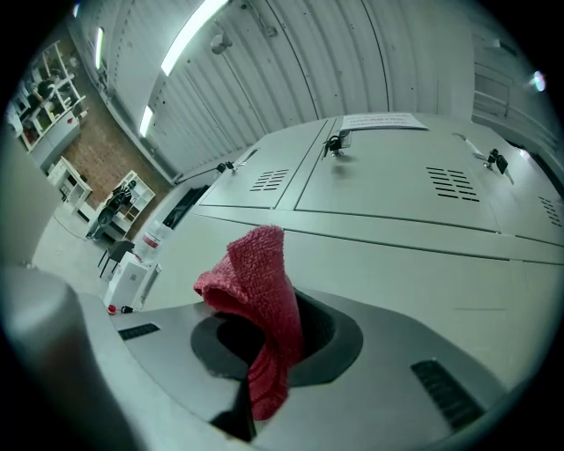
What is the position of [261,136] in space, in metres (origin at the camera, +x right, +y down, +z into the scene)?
(-0.295, -1.235, 1.688)

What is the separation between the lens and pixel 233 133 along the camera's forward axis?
1.805 m

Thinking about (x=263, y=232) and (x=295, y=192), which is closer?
(x=263, y=232)

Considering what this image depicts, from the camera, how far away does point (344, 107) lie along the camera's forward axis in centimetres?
100.9

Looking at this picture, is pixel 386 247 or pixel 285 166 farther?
pixel 285 166

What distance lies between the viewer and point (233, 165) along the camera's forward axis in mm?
425

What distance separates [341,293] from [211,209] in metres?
0.292

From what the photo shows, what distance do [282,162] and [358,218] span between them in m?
0.215

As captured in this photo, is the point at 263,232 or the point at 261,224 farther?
the point at 261,224

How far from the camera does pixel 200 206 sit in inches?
12.63

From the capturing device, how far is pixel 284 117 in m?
1.343

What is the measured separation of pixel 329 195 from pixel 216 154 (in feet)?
9.625

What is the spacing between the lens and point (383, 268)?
9.2 cm

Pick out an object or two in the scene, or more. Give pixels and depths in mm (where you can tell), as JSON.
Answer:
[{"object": "pale locker door", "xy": [414, 272]}, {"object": "cloth", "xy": [261, 304], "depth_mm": 55}]

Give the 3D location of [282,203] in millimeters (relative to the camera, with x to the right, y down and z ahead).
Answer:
(0, -29, 192)

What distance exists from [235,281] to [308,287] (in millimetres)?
73

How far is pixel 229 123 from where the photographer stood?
5.452 feet

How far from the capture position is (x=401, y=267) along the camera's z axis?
0.085 meters
